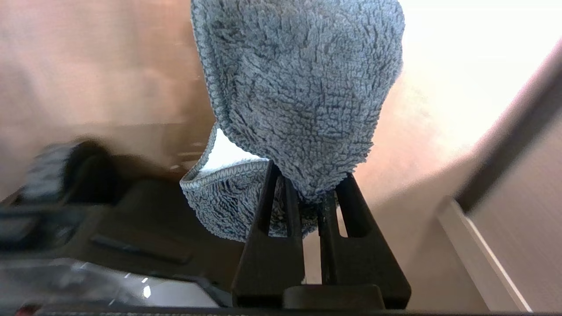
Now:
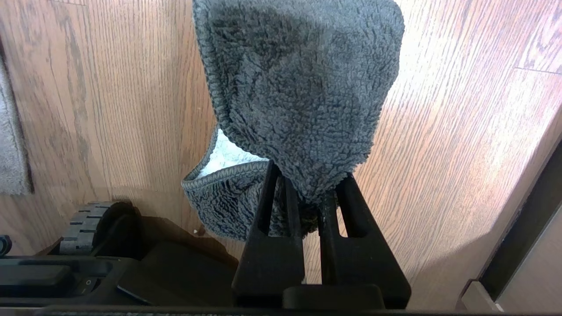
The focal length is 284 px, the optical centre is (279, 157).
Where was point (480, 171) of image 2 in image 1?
[473, 93]
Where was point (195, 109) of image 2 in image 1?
[152, 28]
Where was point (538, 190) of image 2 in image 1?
[527, 112]
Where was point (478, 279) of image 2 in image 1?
[455, 197]
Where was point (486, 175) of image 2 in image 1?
[478, 98]
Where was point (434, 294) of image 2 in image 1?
[411, 212]
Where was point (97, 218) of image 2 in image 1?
[60, 164]
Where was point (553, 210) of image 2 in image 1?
[539, 131]
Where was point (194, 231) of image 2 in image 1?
[175, 167]
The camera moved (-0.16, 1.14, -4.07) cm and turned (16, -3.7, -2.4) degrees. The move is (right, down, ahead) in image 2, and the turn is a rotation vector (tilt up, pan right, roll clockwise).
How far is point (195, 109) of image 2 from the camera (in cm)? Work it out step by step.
Match in image 1: (152, 28)
Lens distortion: small
Without the rotation = (152, 28) rotated by (-16, 3.7, 2.4) degrees = (186, 113)
Disparity in x = 186 - 195 = -9 px, too small to triangulate
Depth by eye ~ 46.0 cm
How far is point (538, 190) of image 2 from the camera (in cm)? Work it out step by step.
Match in image 1: (527, 112)
Lens distortion: too large to triangulate
Depth by eye ~ 48.0 cm
